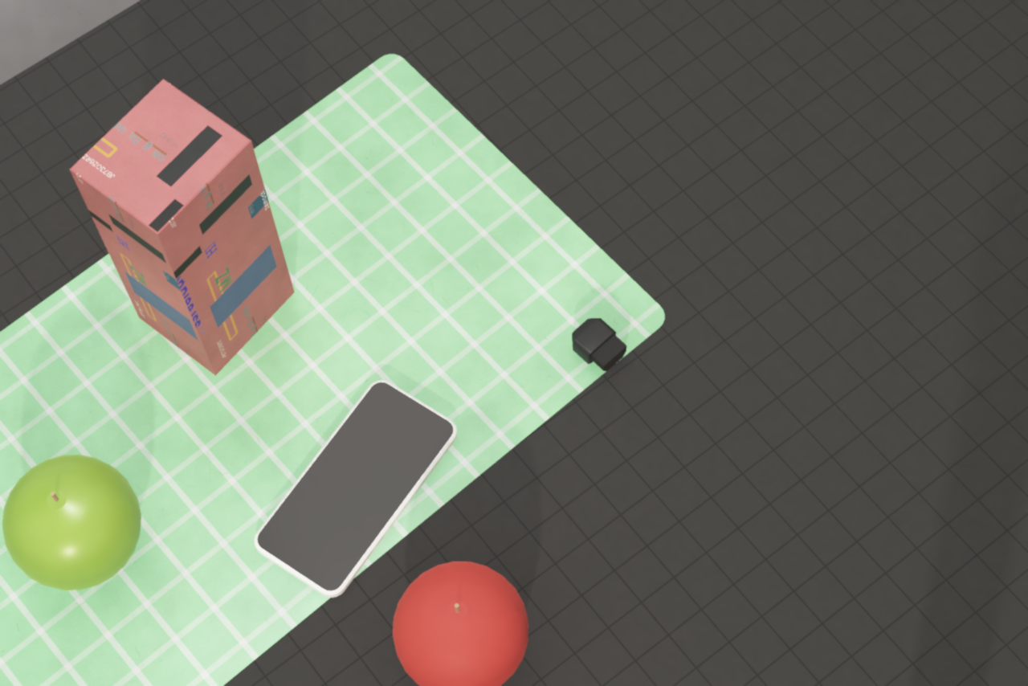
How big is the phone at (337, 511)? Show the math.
Real span ≈ 14.1 cm
Edges: (291, 574), (419, 400)
Span in the image = √((419 - 291)² + (574 - 400)²) = 216 px
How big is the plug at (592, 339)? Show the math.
Real span ≈ 3.5 cm
Edges: (579, 326), (616, 362)
Span in the image = √((616 - 579)² + (362 - 326)²) = 52 px
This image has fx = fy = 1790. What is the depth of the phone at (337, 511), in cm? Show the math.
Distance from the camera = focal length · real span / span in the image = 1790 · 14.1 / 216 = 116.8 cm
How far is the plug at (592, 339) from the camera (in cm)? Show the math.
Distance from the camera = focal length · real span / span in the image = 1790 · 3.5 / 52 = 120.5 cm
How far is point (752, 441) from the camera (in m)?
1.169
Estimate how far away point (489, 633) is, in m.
1.043
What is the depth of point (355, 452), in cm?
116.2
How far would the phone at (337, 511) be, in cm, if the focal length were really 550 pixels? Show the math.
Distance from the camera = focal length · real span / span in the image = 550 · 14.1 / 216 = 35.9 cm
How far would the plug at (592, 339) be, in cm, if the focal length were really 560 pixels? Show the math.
Distance from the camera = focal length · real span / span in the image = 560 · 3.5 / 52 = 37.7 cm
